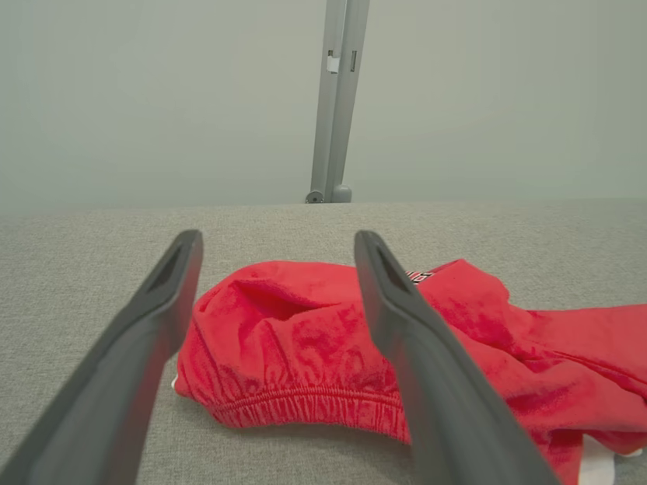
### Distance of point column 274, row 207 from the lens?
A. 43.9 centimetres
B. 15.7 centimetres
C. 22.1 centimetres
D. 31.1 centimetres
A

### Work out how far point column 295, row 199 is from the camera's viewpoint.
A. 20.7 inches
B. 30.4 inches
B

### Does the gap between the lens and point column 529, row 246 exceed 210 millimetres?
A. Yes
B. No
A

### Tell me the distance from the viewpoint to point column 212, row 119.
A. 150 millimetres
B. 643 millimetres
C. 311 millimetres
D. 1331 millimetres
B

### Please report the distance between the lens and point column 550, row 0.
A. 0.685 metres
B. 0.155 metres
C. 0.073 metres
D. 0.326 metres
A

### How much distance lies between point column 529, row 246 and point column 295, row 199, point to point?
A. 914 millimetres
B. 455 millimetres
B

